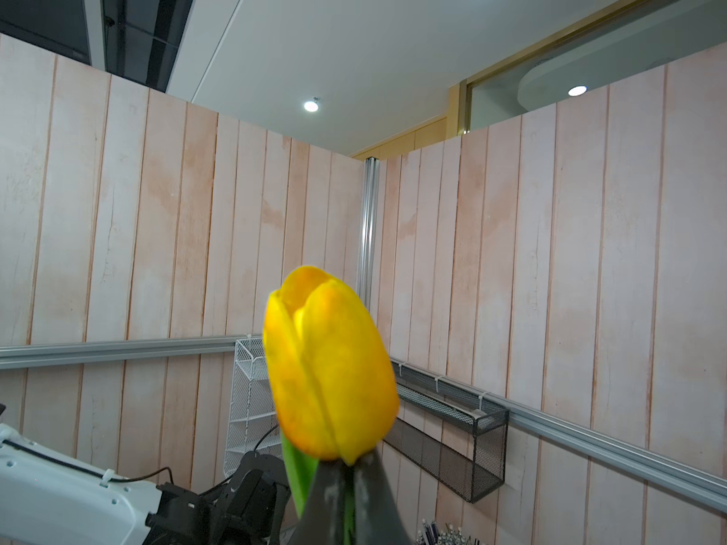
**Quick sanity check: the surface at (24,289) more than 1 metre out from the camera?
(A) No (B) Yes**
A

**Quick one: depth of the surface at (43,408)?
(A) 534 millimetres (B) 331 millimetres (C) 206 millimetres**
A

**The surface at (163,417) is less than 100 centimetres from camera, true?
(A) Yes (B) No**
A

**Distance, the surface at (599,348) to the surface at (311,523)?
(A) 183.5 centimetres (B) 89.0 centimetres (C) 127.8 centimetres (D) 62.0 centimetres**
D

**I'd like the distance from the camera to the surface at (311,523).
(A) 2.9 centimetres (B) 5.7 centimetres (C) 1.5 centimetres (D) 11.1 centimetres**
B

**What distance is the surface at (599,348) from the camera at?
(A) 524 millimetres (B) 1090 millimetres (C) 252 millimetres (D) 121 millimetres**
A

